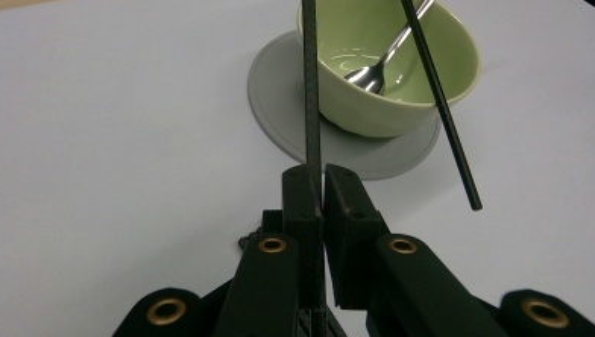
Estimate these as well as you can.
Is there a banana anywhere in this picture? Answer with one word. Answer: No
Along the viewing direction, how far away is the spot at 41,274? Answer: 0.169m.
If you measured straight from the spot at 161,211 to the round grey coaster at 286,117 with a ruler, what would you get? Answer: 0.109m.
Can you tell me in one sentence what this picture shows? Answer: A black gripper and thin dark rods are in front of a pale green bowl with a metal spoon in it, resting on a round grey mat on a white surface.
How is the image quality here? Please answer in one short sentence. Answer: The image is a little soft and grainy, but the main objects are easy to make out.
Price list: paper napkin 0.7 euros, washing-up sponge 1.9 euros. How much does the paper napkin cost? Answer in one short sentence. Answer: The paper napkin costs 0.7 euros.
